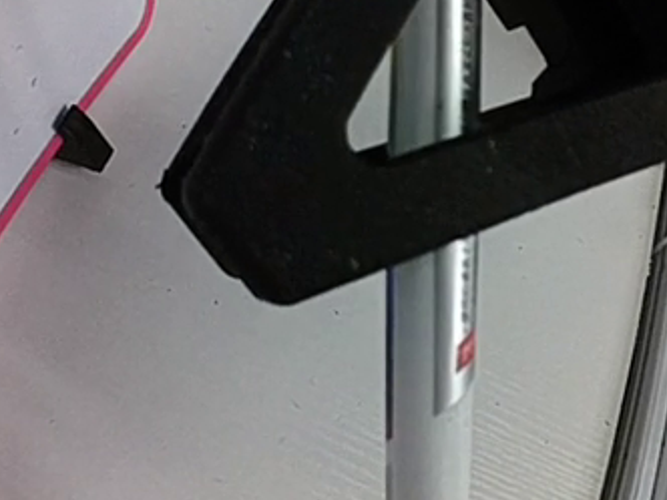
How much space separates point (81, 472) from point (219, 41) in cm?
24.0

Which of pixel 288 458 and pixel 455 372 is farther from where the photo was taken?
pixel 288 458

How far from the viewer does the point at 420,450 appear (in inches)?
2.92

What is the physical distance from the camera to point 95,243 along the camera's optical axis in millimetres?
285

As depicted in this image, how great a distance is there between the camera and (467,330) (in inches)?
2.85

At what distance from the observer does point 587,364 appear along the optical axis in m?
0.323

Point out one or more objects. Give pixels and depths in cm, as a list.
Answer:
- white marker (432,382): 7.2 cm

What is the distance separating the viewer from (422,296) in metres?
0.070

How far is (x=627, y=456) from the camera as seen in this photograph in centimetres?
29.9

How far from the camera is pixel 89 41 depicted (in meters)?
0.285

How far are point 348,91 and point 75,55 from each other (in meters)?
0.255

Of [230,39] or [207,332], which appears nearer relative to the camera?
[207,332]

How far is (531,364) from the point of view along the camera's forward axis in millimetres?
314

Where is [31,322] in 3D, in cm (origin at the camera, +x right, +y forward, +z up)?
(-12.2, 25.9, -3.1)

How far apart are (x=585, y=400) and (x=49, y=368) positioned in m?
0.241

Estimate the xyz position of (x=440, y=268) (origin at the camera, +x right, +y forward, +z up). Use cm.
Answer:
(1.1, 7.0, -0.2)

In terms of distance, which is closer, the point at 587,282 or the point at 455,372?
the point at 455,372

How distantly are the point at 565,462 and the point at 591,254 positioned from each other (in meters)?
0.127
